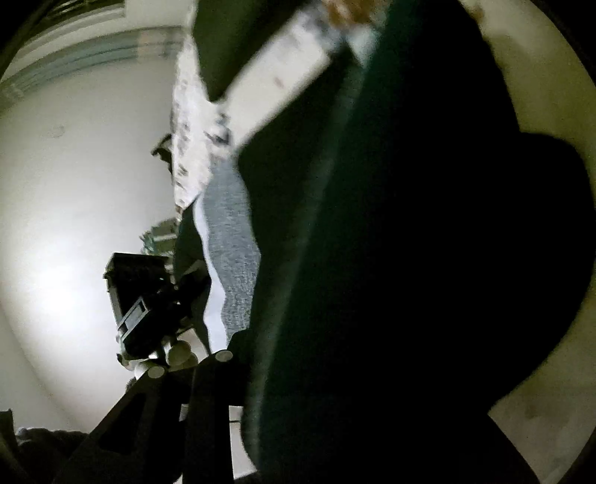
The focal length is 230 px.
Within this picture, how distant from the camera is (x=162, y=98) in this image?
1.241 meters

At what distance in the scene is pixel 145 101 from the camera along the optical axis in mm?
1180

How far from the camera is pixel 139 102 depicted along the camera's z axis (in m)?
1.160
